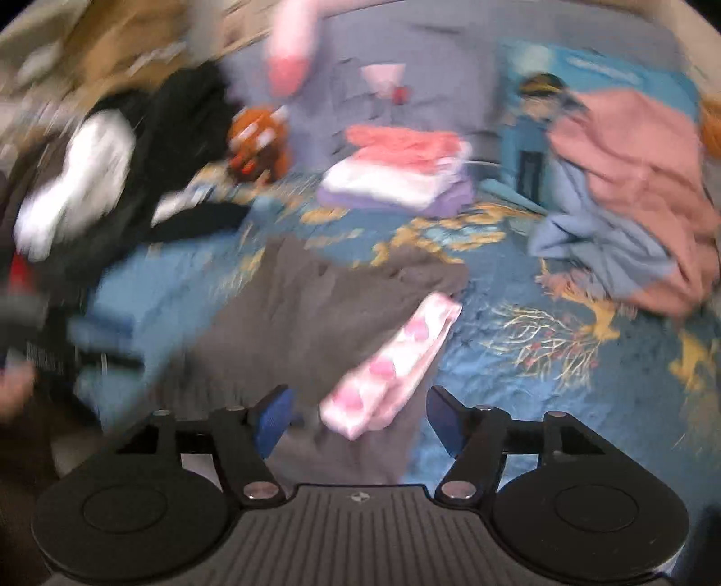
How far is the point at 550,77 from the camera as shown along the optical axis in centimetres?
40.5

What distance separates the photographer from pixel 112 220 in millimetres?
608

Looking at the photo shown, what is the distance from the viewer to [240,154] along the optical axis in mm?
756

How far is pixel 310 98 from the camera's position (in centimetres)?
77.0

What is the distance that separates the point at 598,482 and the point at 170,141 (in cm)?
104.2

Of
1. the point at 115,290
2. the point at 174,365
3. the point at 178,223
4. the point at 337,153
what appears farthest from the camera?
the point at 337,153

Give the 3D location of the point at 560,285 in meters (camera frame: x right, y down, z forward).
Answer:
(0.228, -0.032, 0.336)

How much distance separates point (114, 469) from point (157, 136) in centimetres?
97.3

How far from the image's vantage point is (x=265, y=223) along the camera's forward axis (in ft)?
2.300

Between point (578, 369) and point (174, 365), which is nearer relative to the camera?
point (578, 369)

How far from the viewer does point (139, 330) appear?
0.434m

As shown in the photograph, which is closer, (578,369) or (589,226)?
(578,369)

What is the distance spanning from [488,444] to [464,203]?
473 mm

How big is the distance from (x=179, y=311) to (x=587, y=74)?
0.774 m

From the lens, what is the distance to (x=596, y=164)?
358 millimetres

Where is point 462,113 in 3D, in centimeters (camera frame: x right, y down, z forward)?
(21.1, -42.4, 59.7)

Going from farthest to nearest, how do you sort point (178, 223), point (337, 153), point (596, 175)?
point (337, 153)
point (178, 223)
point (596, 175)

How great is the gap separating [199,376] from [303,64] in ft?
2.564

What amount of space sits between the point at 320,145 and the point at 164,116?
467mm

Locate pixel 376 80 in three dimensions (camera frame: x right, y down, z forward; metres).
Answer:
(0.032, -0.555, 0.658)

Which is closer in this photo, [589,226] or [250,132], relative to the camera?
[589,226]

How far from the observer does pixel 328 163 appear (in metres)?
0.828

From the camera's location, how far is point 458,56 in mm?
534
